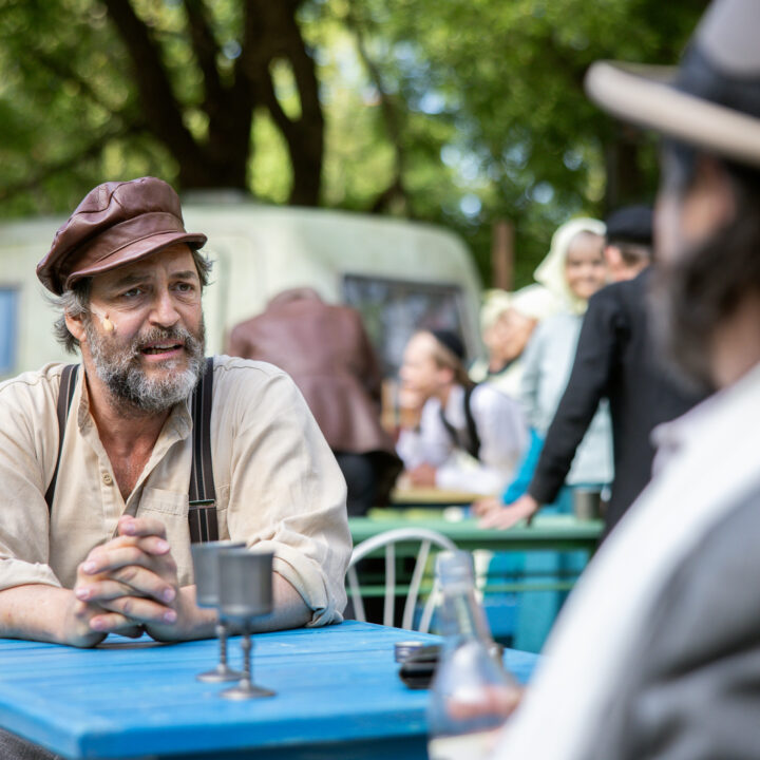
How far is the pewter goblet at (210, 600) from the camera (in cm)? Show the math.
Edges: (217, 541), (217, 682)
Actual size ~ 20.7 cm
Size in the image = 682 - 541 = 141 px
Focal length ~ 1440 px
Depth = focal length * actual size / size in the image = 1440 * 20.7 / 141 = 211.4 cm
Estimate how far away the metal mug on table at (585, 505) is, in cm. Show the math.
Edges: (587, 487), (587, 519)
Actual size ~ 12.7 cm
Size in the image = 519 - 487 = 32 px
Depth = focal length * actual size / size in the image = 1440 * 12.7 / 32 = 571.5 cm
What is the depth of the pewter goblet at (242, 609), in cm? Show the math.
Edges: (246, 548), (247, 699)
Actual size ~ 20.8 cm
Size in the image = sqrt((247 - 246)**2 + (699 - 548)**2) = 151 px
Depth = focal length * actual size / size in the image = 1440 * 20.8 / 151 = 198.4 cm
